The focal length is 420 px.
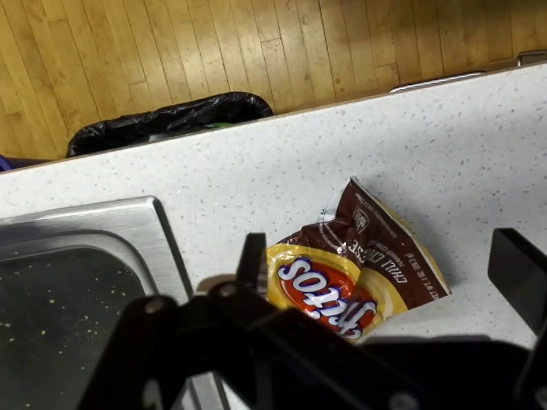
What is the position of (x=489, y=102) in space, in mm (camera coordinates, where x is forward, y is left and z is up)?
(298, -160, 76)

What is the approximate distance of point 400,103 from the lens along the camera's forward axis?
30.9cm

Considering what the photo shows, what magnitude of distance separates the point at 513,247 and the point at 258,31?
1.115 metres

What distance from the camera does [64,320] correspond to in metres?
0.588

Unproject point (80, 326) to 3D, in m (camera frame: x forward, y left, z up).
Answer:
(0.588, 0.263, -0.166)

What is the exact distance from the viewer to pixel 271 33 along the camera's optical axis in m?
1.128

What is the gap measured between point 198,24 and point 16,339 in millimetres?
893

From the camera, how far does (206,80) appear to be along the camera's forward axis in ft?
3.943

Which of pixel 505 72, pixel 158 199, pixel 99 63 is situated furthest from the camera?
pixel 99 63

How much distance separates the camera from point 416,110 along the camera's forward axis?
0.308 m

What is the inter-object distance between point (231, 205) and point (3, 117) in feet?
4.259

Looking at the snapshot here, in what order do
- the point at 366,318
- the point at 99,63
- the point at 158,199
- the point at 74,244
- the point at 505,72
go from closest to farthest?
the point at 505,72, the point at 366,318, the point at 158,199, the point at 74,244, the point at 99,63

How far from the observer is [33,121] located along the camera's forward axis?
1332mm

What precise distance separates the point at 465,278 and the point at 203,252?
0.227 metres

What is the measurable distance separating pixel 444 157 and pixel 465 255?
3.36 inches

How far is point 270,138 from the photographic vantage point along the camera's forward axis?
1.094 ft

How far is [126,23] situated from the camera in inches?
47.03

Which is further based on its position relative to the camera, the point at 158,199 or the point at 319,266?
the point at 158,199

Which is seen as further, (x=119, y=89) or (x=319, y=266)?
(x=119, y=89)

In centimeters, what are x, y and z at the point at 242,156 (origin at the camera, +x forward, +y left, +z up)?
(34.2, 2.5, 4.0)

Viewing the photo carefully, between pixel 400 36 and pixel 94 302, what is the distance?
94.8 centimetres

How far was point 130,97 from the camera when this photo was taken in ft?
4.128

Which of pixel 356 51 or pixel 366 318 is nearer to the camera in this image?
pixel 366 318
